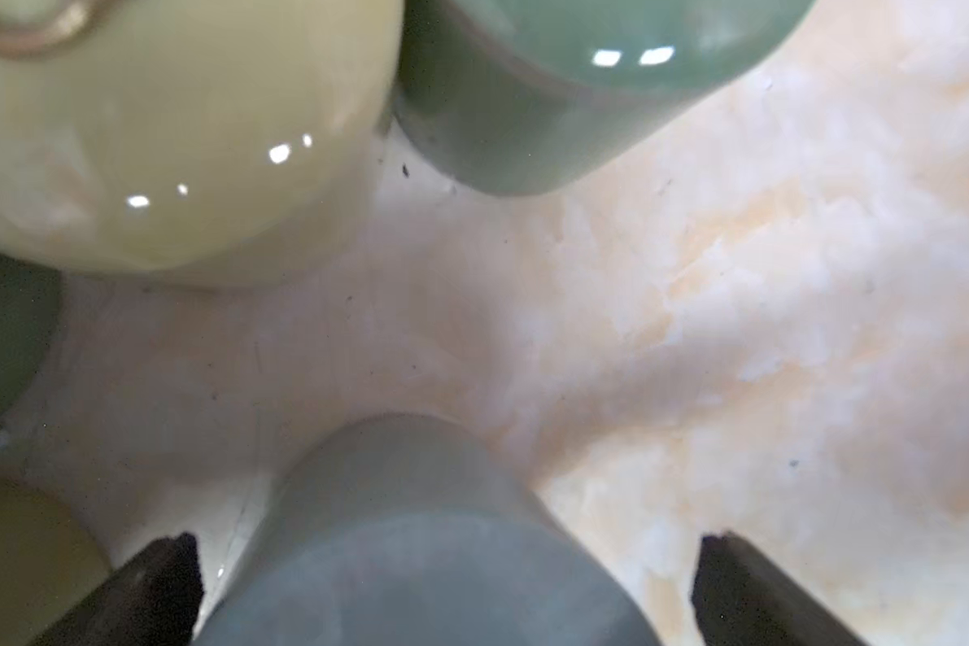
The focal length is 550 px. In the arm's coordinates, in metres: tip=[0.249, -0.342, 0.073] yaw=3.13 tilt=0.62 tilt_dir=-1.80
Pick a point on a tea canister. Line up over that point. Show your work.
Tea canister: at (414, 619)
Going straight down, the gripper lands at: (439, 566)
Offset right in the picture ≈ -0.006 m
Offset up in the picture ≈ 0.004 m
Picture right, in the arm's axes = (cos(yaw), sin(yaw)) = (cos(3.13), sin(3.13)) = (-1.000, 0.012)
Picture up, in the arm's axes = (-sin(yaw), cos(yaw)) = (-0.012, -1.000)
Move = offset right × picture right + offset up × picture up = -0.006 × (-1.000, 0.012) + 0.004 × (-0.012, -1.000) = (0.006, -0.004) m
Goal = tip + move = (0.249, -0.342) + (0.006, -0.004) = (0.255, -0.346) m
Distance to move = √(0.006² + (-0.004)²) = 0.007 m
Lined up to begin with (within 0.02 m)? 0.007 < 0.02, so yes
